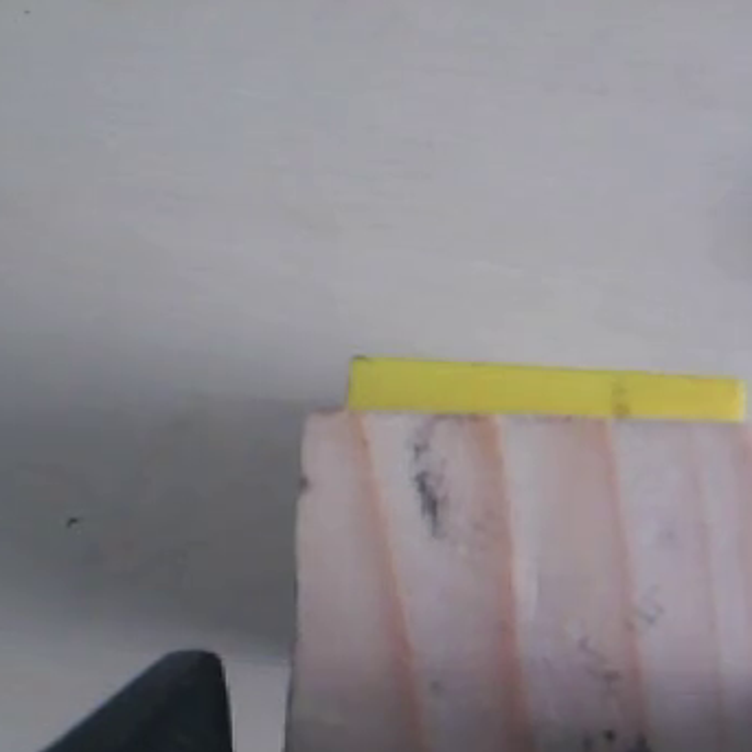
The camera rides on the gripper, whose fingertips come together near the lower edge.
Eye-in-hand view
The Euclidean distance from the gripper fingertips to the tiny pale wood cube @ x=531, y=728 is 13 mm.
